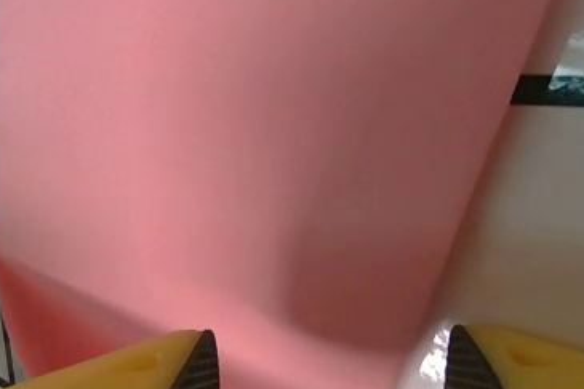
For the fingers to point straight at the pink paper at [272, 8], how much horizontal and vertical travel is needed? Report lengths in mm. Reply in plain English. Adjust 9 millimetres to the left and 45 millimetres up.
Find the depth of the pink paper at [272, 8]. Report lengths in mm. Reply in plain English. Roughly 98 millimetres.
